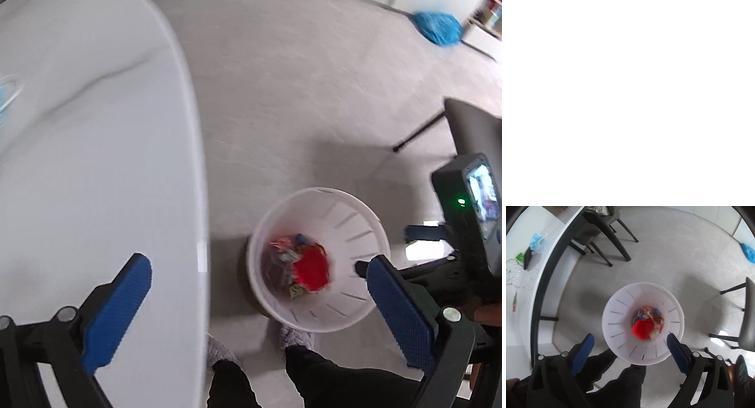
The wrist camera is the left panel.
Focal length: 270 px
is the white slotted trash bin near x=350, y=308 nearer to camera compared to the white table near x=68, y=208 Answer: No
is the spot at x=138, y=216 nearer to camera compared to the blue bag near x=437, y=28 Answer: Yes
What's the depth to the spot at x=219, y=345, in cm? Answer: 80.9 centimetres
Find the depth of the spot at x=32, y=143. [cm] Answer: 21.9 centimetres
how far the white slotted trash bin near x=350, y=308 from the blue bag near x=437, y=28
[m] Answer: 2.142 metres
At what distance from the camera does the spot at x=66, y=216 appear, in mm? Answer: 202 millimetres
